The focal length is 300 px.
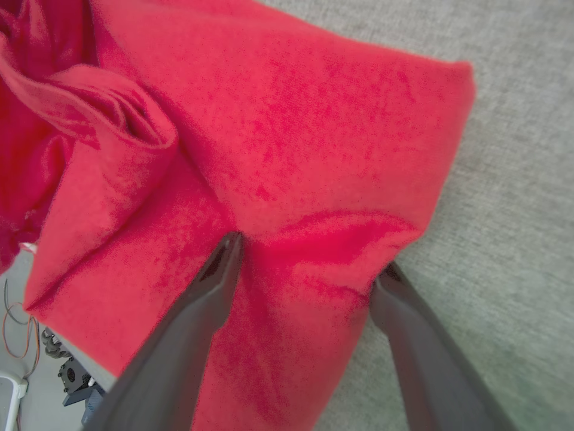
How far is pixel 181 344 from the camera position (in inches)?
2.62

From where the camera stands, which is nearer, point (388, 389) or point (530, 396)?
point (530, 396)

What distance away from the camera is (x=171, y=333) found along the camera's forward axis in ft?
0.22

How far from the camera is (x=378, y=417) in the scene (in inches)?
3.76

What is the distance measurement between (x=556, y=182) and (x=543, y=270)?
0.070 ft

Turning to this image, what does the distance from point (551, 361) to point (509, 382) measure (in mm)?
12

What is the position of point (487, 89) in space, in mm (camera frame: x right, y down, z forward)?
(51, -32, 73)

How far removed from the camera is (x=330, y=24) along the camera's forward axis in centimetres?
9.1

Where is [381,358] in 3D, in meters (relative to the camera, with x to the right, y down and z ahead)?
(0.030, 0.046, 0.094)

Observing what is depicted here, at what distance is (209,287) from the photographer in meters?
0.08

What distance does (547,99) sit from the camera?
0.07 m

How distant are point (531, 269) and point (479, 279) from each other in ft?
0.04

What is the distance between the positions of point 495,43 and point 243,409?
14.0 centimetres

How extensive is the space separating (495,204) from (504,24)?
45mm

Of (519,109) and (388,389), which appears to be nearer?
(519,109)

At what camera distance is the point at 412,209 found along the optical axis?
0.08 metres

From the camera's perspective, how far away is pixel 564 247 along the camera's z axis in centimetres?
6.8

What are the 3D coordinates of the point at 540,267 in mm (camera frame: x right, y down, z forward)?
(62, 13, 70)

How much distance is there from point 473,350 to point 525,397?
0.02 m

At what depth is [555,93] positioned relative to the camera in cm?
6.6
